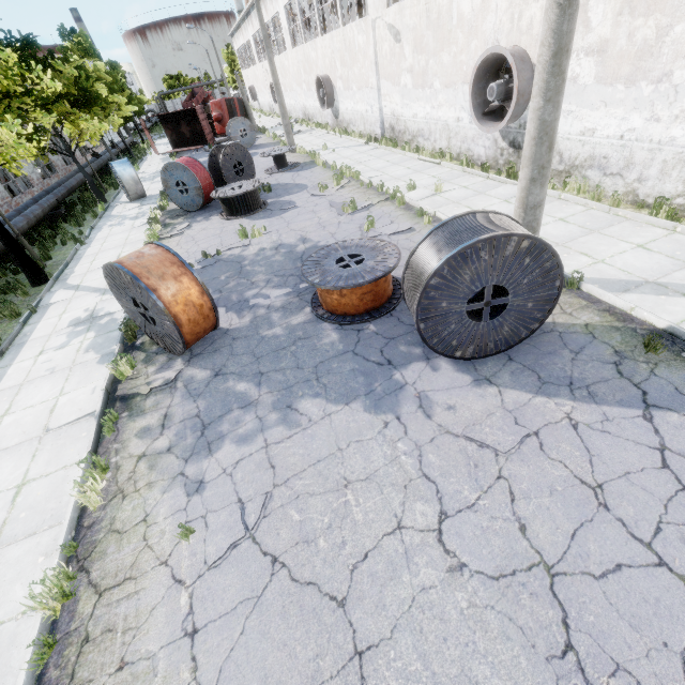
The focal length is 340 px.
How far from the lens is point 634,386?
4.64 m

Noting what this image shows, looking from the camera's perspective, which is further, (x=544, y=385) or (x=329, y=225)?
(x=329, y=225)

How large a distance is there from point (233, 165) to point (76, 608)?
55.8 ft

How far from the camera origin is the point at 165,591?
12.3 feet

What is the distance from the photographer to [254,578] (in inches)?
145

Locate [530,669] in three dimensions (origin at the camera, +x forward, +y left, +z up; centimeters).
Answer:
(281, -154, -268)

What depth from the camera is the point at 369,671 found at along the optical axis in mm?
2967

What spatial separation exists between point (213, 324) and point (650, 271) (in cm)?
848

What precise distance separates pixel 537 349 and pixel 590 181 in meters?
6.98

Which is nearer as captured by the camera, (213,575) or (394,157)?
(213,575)

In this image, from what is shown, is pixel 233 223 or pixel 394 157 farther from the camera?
pixel 394 157

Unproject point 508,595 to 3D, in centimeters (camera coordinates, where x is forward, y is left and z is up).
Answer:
(319, -155, -236)

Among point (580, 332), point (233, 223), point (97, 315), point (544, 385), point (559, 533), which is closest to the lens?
point (559, 533)

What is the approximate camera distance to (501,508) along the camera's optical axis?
3.77 m

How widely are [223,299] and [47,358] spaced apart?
4168 millimetres

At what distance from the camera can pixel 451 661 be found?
292cm

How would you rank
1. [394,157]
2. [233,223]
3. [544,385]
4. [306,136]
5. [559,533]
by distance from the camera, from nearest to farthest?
[559,533] → [544,385] → [233,223] → [394,157] → [306,136]

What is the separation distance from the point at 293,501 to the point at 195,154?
33543 mm

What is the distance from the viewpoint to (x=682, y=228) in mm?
7188

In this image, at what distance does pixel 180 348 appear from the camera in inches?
260

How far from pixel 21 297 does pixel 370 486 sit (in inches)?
510

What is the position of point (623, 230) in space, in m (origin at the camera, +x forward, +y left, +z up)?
(7.73, -6.34, 2.52)

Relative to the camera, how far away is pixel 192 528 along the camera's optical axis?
4.11 m
